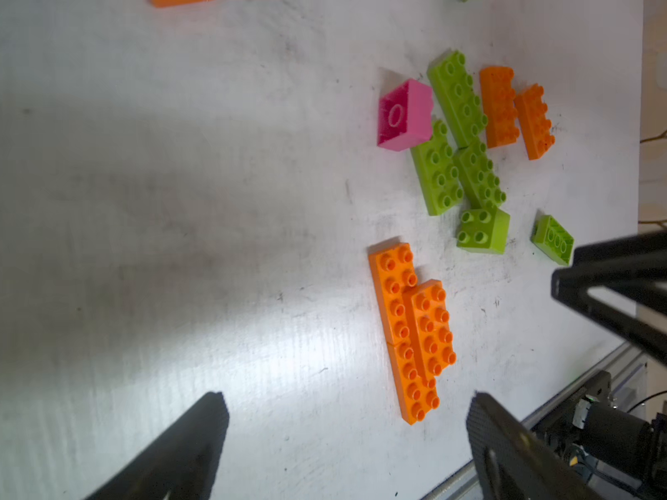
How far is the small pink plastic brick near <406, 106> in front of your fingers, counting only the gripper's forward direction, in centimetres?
13.3
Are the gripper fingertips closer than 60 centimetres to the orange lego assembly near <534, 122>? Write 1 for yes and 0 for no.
1
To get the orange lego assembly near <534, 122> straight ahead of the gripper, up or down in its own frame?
up
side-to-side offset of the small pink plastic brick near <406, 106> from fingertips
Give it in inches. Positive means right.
1.5
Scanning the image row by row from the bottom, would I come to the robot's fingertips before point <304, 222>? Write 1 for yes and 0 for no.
1
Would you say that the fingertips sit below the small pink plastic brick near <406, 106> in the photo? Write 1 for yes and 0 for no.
1
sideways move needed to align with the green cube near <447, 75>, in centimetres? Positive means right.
7.5
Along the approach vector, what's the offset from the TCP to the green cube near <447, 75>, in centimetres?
17.9
